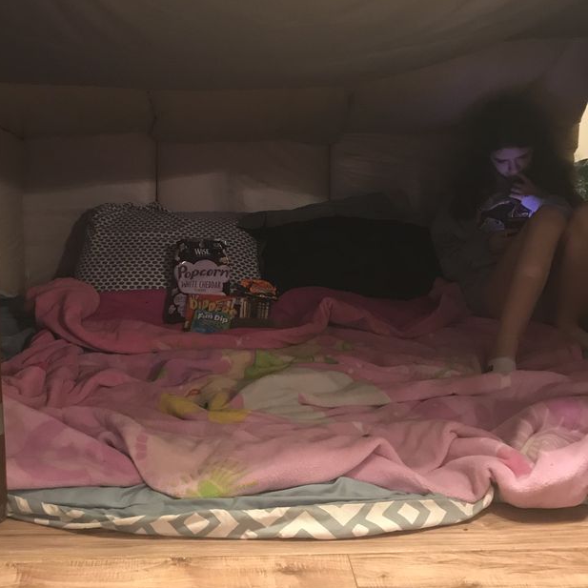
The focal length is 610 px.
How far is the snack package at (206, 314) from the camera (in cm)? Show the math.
Edges: (184, 314), (235, 314)
Actual size ≈ 12.4 cm
Apparent size = 235 - 184 = 51 px
Depth = focal length * actual size / apparent size = 610 * 12.4 / 51 = 148.3 cm
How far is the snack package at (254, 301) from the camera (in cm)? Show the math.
Edges: (255, 278), (255, 323)
Actual size ≈ 11.5 cm
Apparent size = 323 - 278 = 45 px
Depth = focal length * actual size / apparent size = 610 * 11.5 / 45 = 155.9 cm
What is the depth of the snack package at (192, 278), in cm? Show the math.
Edges: (181, 238), (181, 323)
Actual size ≈ 21.8 cm
Apparent size = 323 - 238 = 85 px
Depth = focal length * actual size / apparent size = 610 * 21.8 / 85 = 156.4 cm
